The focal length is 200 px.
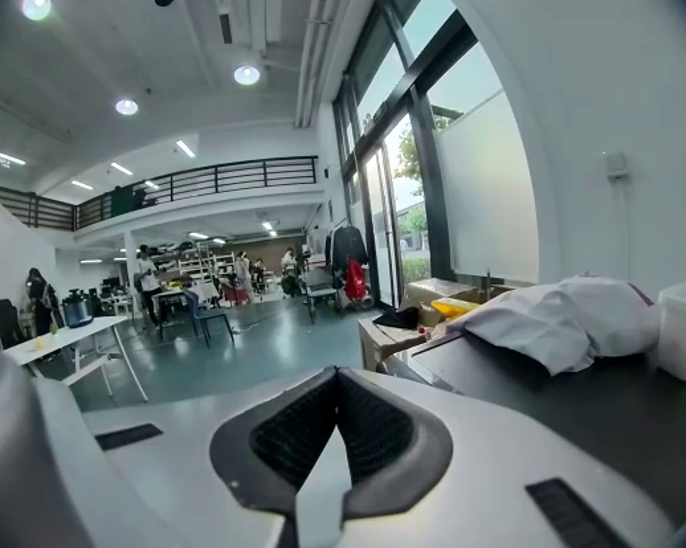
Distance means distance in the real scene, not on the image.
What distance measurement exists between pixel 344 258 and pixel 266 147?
3796 millimetres

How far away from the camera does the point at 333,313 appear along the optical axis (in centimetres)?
314.8

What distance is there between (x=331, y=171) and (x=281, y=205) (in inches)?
59.33

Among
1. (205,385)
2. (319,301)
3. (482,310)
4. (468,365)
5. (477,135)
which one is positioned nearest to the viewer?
(468,365)

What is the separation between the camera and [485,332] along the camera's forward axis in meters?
0.275

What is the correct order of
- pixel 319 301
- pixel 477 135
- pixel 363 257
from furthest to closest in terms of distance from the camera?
pixel 319 301 > pixel 363 257 > pixel 477 135

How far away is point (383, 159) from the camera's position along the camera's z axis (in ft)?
7.453

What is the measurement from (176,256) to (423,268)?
5.066 metres

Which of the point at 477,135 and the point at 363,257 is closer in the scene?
the point at 477,135

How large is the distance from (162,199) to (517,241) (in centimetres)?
646.2

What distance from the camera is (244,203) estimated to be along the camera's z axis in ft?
13.650

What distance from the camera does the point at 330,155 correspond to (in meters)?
3.756

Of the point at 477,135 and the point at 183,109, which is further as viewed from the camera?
the point at 183,109

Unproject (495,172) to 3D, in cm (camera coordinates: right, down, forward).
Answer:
(101.0, -66.0, 104.7)

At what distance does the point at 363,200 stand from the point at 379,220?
47.9cm

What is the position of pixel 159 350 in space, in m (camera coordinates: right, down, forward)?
(-2.498, 1.060, 2.058)

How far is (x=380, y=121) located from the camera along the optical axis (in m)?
1.994

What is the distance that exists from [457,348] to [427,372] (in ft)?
0.270

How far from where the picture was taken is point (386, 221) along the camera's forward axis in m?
2.463

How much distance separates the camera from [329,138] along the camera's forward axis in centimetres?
372.7

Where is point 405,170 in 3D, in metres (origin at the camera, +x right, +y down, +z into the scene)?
(0.684, -1.121, 1.966)

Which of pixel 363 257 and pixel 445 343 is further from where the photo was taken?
pixel 363 257

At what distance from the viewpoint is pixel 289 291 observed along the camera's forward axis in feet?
16.418
